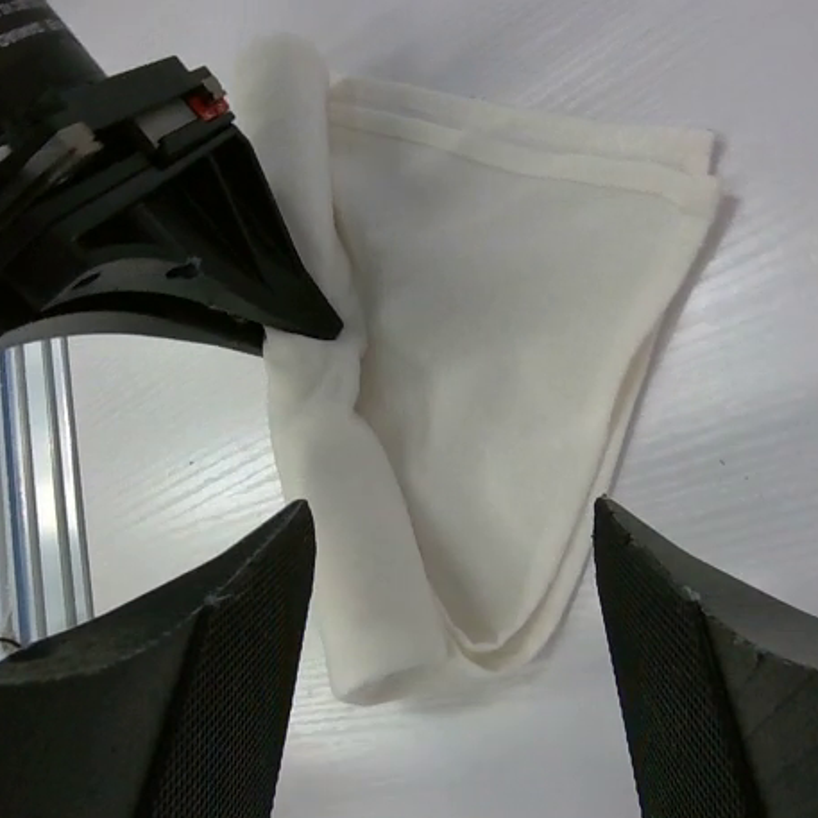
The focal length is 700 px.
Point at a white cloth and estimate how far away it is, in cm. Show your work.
Location: (500, 251)
Endpoints: (352, 701), (487, 104)
Size in the image = √((487 − 352)² + (701 − 104)²) = 612 px
Real size ≈ 21.2 cm
Distance from the camera = focal length × real size ÷ size in the image = 700 × 21.2 ÷ 612 = 24.2 cm
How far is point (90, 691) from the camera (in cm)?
6.3
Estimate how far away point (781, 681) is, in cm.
6.6
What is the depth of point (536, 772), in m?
0.22
